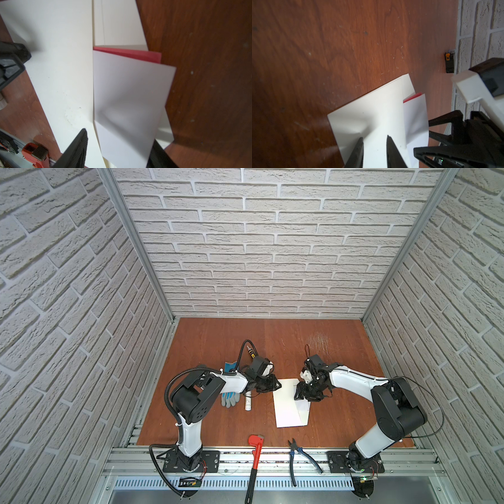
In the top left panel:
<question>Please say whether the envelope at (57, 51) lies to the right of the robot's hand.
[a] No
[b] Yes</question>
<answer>a</answer>
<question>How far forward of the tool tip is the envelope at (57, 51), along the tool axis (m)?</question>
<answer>0.028 metres</answer>
